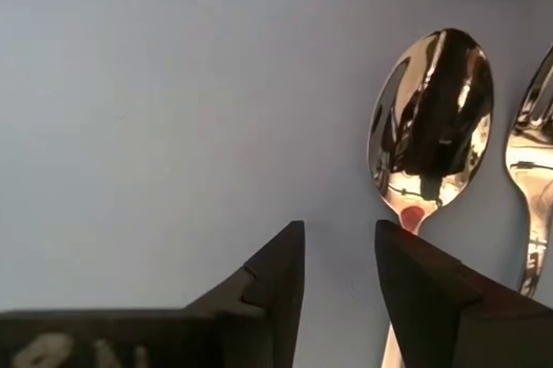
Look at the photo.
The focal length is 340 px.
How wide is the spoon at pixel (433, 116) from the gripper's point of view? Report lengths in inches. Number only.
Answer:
1.4
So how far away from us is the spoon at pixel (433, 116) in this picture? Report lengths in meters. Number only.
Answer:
0.100
